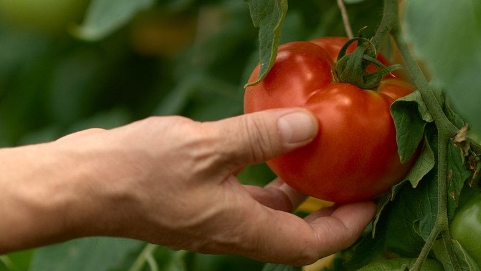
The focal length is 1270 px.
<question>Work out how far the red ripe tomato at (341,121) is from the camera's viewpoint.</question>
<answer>That's 587 millimetres.</answer>
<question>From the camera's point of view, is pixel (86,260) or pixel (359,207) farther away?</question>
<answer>My answer is pixel (86,260).</answer>
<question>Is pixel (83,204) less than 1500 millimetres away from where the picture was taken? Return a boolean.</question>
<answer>True</answer>
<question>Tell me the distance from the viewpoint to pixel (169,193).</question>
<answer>About 597 millimetres.</answer>
